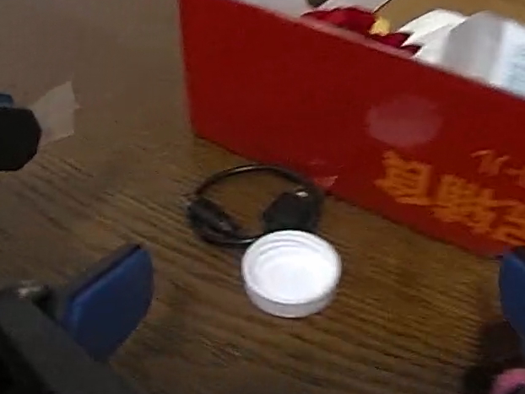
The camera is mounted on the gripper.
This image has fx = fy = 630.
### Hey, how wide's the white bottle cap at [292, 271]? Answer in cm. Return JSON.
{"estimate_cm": 3}

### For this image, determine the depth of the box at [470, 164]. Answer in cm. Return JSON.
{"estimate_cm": 19}

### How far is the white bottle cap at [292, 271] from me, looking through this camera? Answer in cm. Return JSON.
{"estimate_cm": 19}

